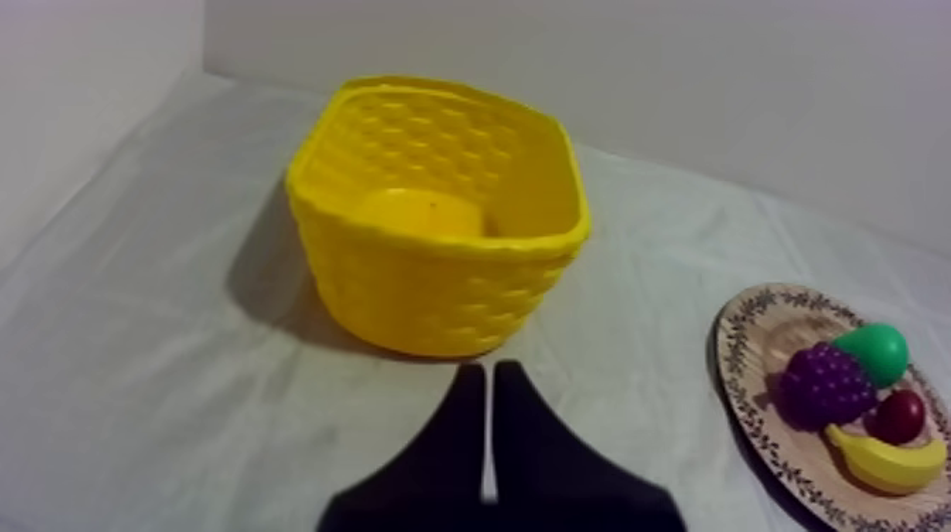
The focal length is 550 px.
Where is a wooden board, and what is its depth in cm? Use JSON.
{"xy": [780, 316], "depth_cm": 49.3}
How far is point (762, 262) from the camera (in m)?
0.58
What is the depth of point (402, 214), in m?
0.49
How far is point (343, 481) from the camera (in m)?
0.28
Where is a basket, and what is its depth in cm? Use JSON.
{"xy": [437, 194], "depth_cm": 52.3}
